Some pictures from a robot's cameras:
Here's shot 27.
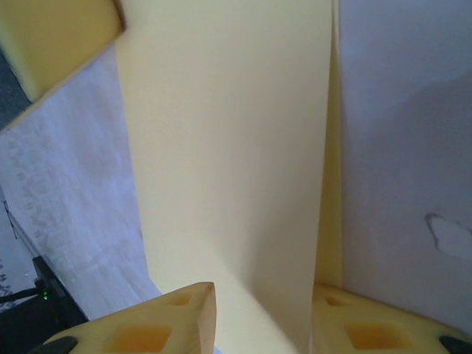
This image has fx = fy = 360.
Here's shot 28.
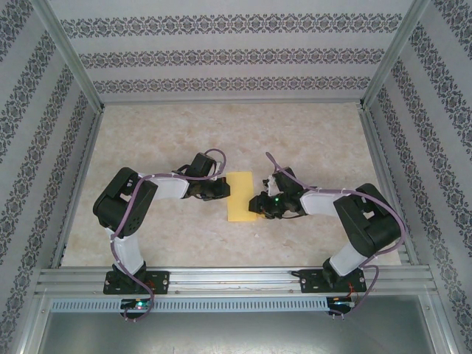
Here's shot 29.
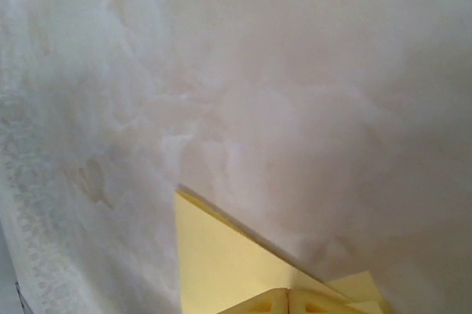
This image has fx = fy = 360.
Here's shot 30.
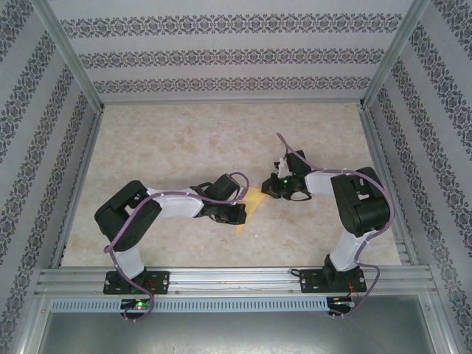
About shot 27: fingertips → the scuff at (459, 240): 5.3 cm
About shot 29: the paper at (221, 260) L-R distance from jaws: left 2.1 cm
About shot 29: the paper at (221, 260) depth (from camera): 11.5 cm
